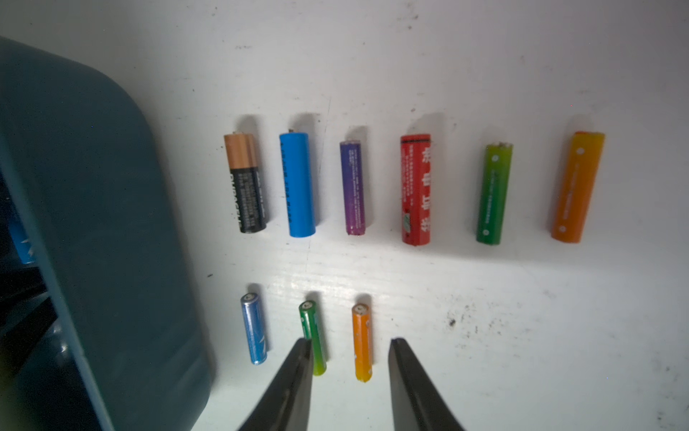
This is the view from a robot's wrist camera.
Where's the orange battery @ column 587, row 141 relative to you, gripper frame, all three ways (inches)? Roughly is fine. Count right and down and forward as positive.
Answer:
[4, -3, 1]
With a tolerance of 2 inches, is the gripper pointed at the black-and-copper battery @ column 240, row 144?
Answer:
Nope
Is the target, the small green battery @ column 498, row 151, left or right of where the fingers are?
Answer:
right
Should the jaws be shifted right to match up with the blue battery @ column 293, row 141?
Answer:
Nope
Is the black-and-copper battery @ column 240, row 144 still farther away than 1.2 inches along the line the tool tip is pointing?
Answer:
Yep
